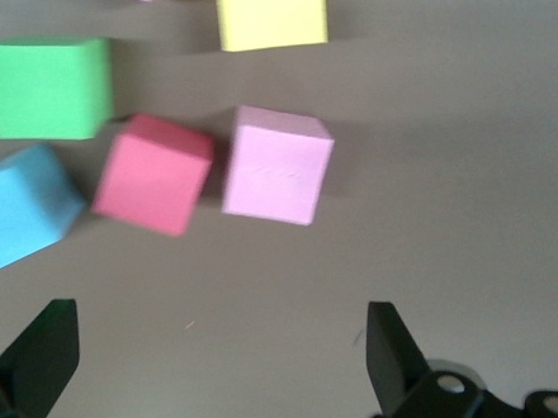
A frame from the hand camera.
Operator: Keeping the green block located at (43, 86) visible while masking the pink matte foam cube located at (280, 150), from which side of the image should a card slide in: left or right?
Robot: right
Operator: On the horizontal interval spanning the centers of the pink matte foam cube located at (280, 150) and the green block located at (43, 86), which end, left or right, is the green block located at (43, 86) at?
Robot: left
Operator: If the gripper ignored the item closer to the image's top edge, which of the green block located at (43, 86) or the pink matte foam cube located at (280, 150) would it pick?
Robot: the pink matte foam cube
